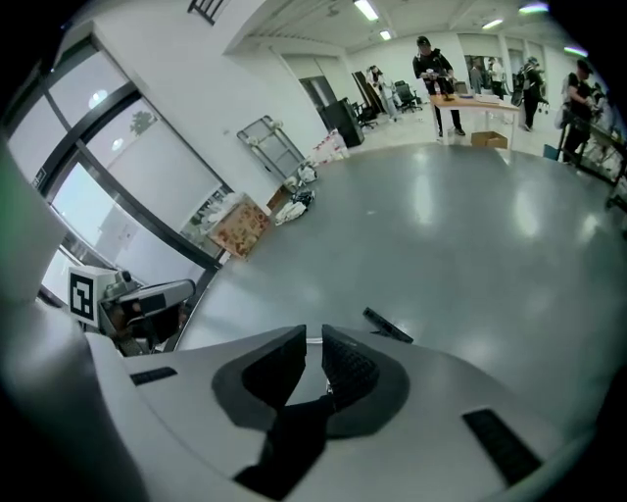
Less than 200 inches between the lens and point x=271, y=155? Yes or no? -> yes
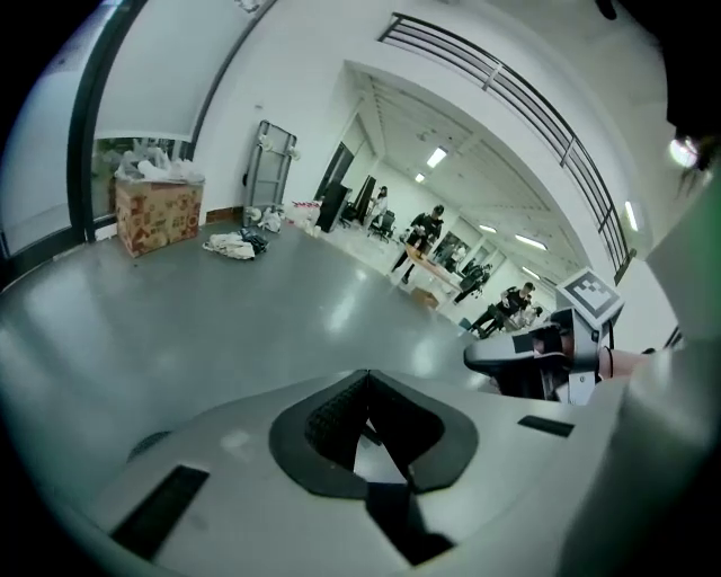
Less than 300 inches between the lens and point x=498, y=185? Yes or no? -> yes
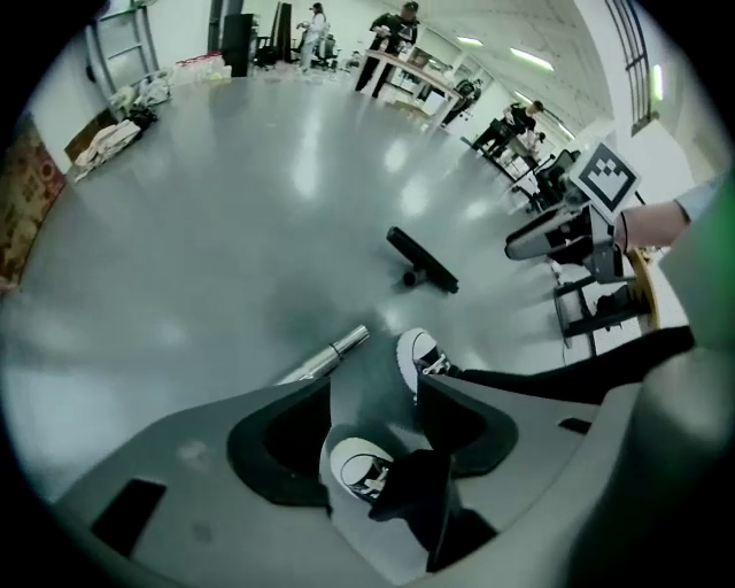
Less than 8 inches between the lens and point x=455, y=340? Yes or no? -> no
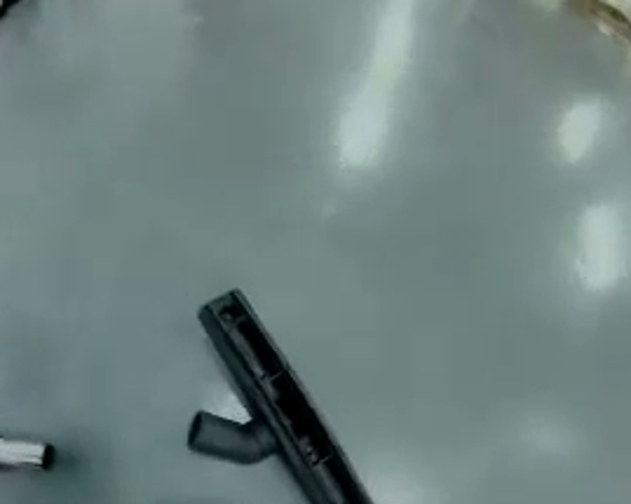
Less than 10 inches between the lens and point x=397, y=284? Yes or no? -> no
